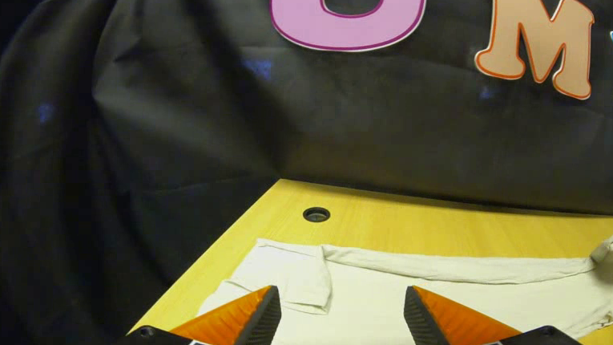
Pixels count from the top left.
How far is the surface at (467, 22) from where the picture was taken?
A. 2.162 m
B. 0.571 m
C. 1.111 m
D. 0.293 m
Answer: D
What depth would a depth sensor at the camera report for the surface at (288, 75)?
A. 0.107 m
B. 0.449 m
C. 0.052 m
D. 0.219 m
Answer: B
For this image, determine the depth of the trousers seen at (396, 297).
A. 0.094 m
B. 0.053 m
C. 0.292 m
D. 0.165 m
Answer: C
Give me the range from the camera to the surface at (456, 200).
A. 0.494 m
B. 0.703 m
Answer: A
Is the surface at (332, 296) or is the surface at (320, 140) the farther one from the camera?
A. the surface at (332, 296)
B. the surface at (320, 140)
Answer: B
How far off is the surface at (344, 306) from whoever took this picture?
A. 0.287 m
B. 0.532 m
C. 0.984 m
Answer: A
